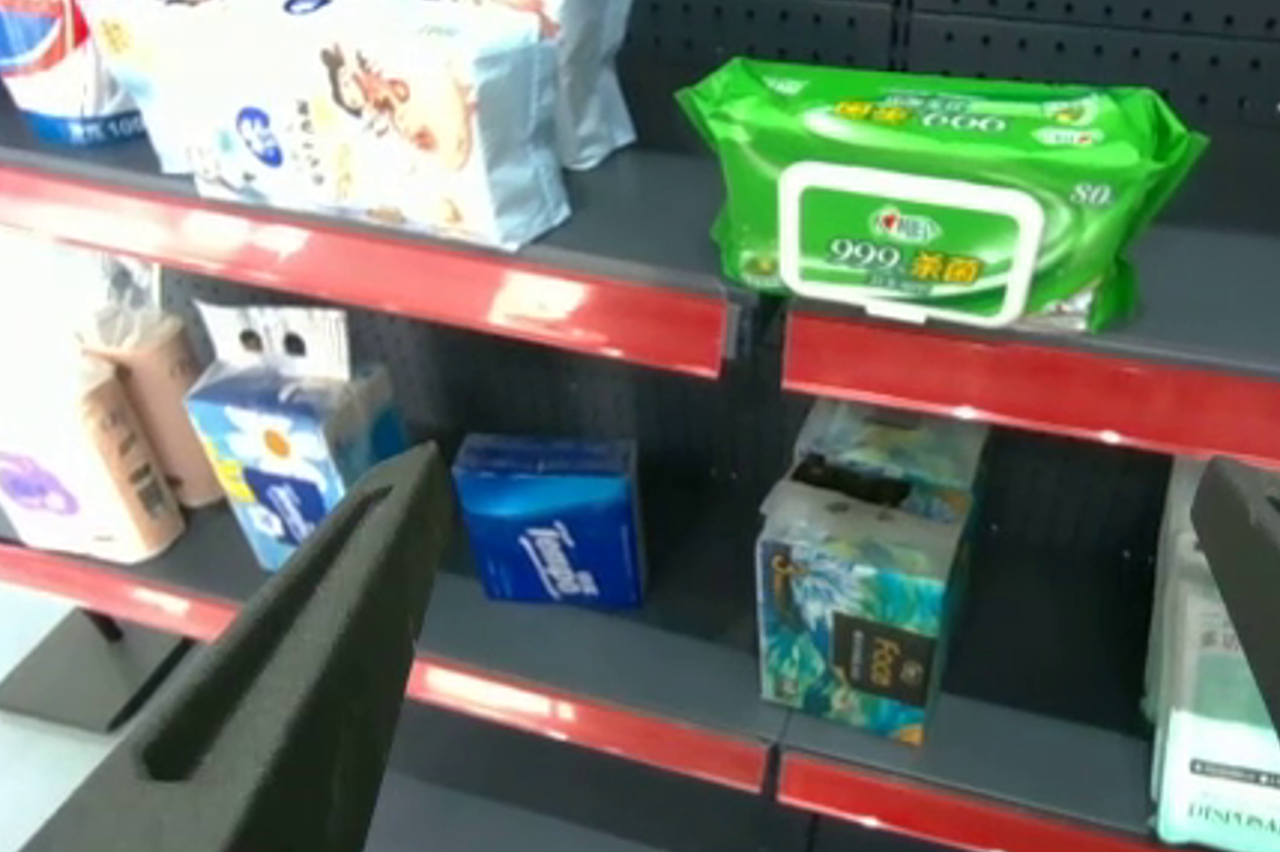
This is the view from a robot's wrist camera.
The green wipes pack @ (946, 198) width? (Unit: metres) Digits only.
0.11

